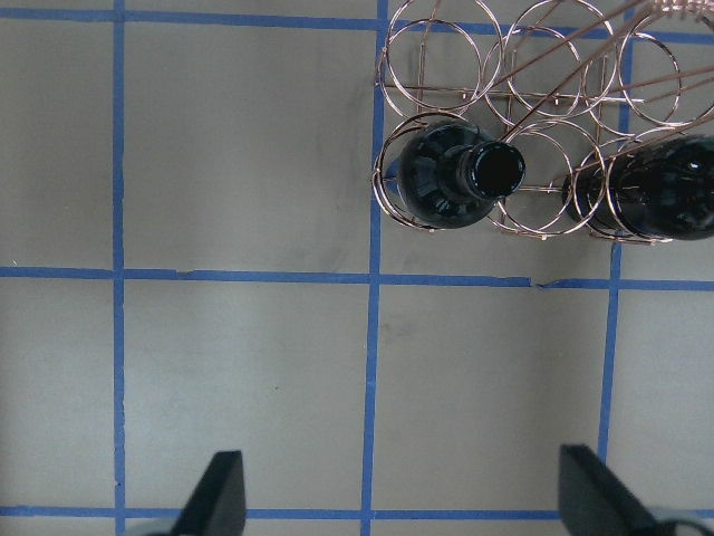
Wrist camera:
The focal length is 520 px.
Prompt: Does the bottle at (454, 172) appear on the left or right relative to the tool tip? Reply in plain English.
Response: Going by the photo, right.

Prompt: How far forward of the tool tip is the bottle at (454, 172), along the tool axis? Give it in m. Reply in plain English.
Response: Around 0.126 m to go.

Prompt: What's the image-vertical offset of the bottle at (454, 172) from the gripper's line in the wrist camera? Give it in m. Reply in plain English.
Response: Roughly 0.099 m up.

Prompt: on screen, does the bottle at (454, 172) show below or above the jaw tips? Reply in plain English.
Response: The bottle at (454, 172) appears above the jaw tips in the shot.

